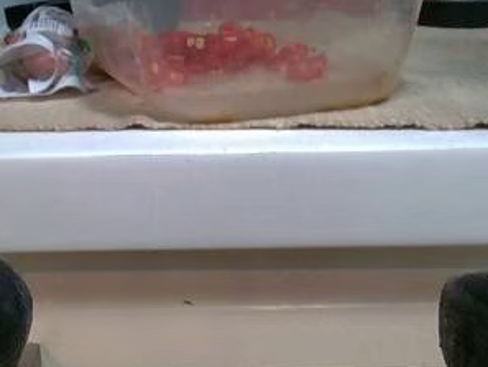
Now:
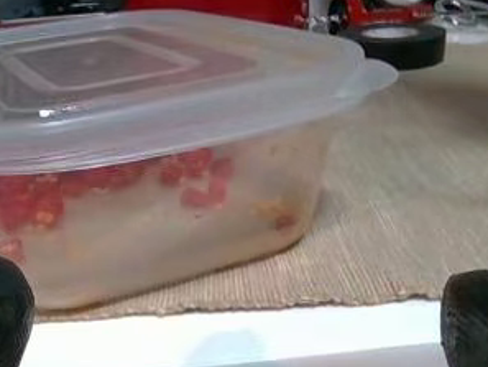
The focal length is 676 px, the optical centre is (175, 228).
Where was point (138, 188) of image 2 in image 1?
[273, 22]
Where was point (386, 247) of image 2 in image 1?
[457, 104]
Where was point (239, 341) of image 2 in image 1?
[341, 142]
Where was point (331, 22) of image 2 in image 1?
out of view
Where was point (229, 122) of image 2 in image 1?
out of view
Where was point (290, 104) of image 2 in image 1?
out of view
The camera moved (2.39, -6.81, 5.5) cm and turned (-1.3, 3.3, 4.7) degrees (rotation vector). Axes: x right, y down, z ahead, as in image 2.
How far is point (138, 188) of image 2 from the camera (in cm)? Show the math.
In image 1: (273, 22)
Lens distortion: small
With the camera's turn undone = (273, 22) rotated by (1.3, -3.3, -4.7) degrees = (216, 1)
Shift in y = 1 − 188 = -187 px
Pixels from centre = 1 − 228 = -227 px
Depth = (focal length × move down − pixels from centre × move ahead) ÷ shift = (676 × (-6.81) − (-227) × 5.5) ÷ (-187) = (-4603.56 − (-1248.5)) ÷ (-187) = -3355.06 ÷ (-187) = 17.9 cm
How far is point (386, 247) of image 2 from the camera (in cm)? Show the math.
In image 1: (457, 104)
Lens distortion: small
With the camera's turn undone = (457, 104) rotated by (1.3, -3.3, -4.7) degrees = (402, 70)
Shift in y = 70 − 247 = -177 px
Pixels from centre = 70 − 228 = -158 px
Depth = (focal length × move down − pixels from centre × move ahead) ÷ shift = (676 × (-6.81) − (-158) × 5.5) ÷ (-177) = (-4603.56 − (-869)) ÷ (-177) = -3734.56 ÷ (-177) = 21.1 cm
